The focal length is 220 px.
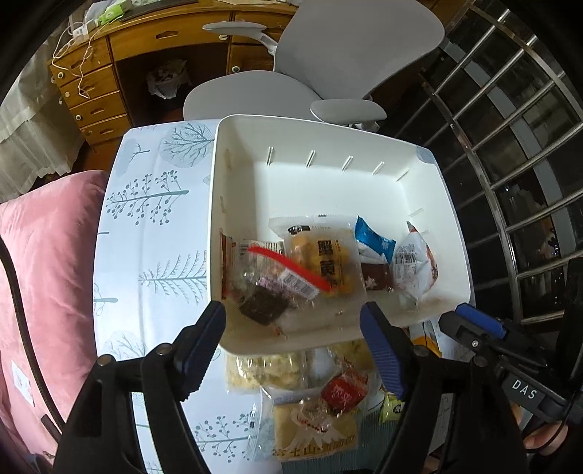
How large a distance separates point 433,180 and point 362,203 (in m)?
0.13

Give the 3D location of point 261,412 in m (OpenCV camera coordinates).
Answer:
(-0.035, 0.198, 0.215)

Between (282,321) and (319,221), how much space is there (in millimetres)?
123

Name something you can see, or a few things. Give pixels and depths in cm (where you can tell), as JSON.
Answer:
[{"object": "dark block", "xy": [269, 292], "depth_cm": 21.9}, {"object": "metal railing", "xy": [516, 173]}, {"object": "yellow pastry pack", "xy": [324, 262], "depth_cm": 24.0}, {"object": "brown packet", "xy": [375, 279], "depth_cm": 27.1}, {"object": "grey office chair", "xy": [328, 73], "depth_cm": 53.3}, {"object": "white-and-orange bag", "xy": [415, 265], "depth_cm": 25.9}]

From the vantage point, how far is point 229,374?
0.21 metres

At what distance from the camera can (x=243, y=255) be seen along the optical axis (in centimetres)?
23.2

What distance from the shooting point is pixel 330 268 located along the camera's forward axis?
242 millimetres

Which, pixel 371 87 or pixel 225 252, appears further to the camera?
pixel 371 87

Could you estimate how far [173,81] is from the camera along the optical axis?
0.89m

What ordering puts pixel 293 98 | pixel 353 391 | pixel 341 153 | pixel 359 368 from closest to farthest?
pixel 353 391 < pixel 359 368 < pixel 341 153 < pixel 293 98

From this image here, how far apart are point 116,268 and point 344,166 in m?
0.36

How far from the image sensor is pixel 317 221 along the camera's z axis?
265mm

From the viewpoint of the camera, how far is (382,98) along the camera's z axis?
25.73 inches

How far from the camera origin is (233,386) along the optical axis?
203 mm

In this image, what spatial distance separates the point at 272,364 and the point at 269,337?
3.2 cm

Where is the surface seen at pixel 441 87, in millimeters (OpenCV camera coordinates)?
(478, -504, 449)

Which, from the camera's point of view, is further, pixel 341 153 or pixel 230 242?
pixel 341 153

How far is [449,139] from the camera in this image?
0.49 meters
